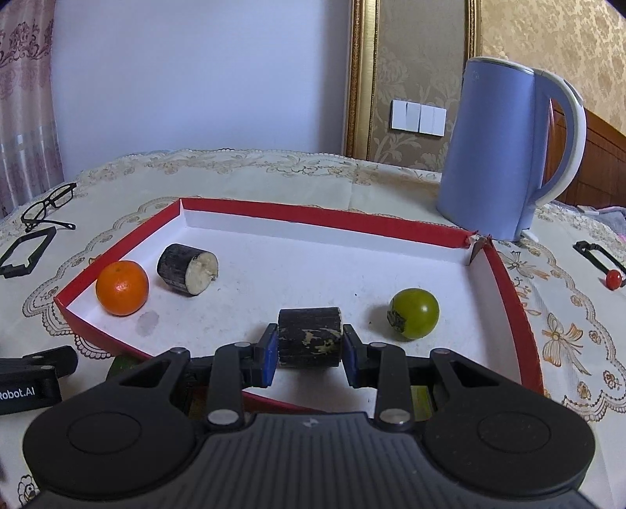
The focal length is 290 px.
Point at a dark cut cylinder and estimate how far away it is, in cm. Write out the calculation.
Position in the image: (309, 334)
Opposite edges: (308, 308), (311, 367)
Size in the image = sqrt((311 - 308)^2 + (367 - 308)^2) = 59 px
Physical size ≈ 2.9 cm
Depth = focal length * physical size / size in the image = 290 * 2.9 / 59 = 14.3 cm
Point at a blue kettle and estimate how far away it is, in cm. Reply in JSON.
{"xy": [492, 190], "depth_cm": 29.8}
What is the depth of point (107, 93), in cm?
77.9
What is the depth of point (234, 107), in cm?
83.4
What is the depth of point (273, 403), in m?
0.110
